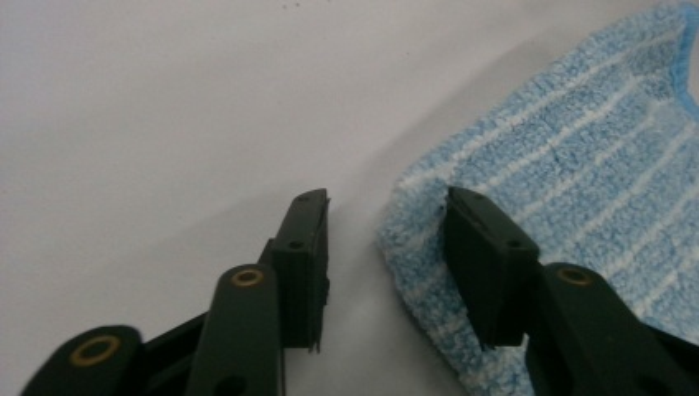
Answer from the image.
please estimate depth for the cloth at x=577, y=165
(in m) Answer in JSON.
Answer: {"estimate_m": 0.111}
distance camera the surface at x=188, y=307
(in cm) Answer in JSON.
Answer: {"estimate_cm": 10.3}
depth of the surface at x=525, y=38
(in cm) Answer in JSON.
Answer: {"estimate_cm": 17.5}
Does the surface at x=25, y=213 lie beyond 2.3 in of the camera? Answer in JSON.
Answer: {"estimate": true}
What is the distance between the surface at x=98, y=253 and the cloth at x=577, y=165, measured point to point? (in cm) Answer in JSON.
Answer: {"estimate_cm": 14.8}
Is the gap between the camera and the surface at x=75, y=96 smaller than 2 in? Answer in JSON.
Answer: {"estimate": false}
